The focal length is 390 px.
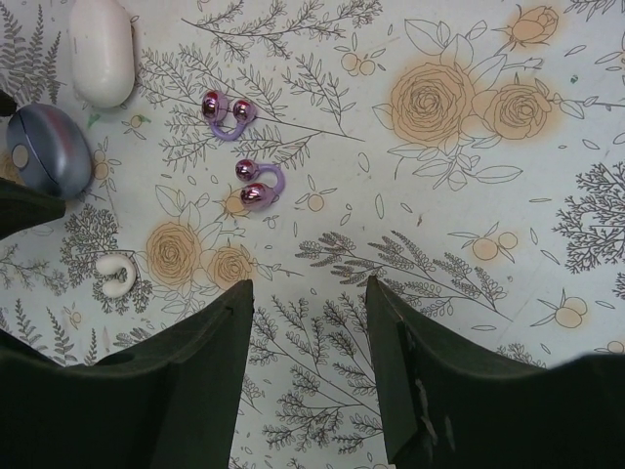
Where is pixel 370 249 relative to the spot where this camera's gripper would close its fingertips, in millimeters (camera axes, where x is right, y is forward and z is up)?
(32, 53, 13)

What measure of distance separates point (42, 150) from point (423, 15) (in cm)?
23.3

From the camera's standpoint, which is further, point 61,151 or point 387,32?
point 61,151

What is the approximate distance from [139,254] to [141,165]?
0.187 ft

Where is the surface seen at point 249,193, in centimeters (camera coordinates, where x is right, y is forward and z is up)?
(-3.4, 20.4, 2.4)

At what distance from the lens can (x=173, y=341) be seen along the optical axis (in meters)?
0.085

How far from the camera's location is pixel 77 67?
0.228 m

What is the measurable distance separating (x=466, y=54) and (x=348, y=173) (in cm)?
8.1

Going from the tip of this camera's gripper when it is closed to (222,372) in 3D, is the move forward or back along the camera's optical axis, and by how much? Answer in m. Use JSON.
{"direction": "back", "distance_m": 0.051}

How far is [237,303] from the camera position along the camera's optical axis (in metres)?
0.117

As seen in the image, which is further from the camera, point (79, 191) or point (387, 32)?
point (79, 191)

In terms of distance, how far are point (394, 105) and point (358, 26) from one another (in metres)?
0.047

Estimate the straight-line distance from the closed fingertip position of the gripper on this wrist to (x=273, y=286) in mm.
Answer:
73

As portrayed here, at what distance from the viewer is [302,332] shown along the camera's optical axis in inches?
8.45

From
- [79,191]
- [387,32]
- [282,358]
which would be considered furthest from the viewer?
[79,191]

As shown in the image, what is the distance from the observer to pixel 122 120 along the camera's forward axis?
0.815ft

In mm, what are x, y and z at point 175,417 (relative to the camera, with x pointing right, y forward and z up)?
(-24, 66, -31)

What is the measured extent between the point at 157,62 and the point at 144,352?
0.721ft

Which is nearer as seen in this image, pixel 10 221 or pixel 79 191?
pixel 10 221

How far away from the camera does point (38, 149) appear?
9.19 inches

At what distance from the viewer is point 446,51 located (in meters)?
0.189

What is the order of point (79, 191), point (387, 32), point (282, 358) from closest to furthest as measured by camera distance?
point (387, 32) → point (282, 358) → point (79, 191)

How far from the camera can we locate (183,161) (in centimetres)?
23.5

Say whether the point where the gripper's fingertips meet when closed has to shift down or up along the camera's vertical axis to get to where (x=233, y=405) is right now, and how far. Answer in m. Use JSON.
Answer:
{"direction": "down", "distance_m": 0.030}

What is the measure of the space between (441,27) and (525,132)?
0.067 metres

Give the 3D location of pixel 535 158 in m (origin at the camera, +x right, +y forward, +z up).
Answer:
(0.105, 0.179, 0.038)

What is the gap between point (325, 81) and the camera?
20.8 cm
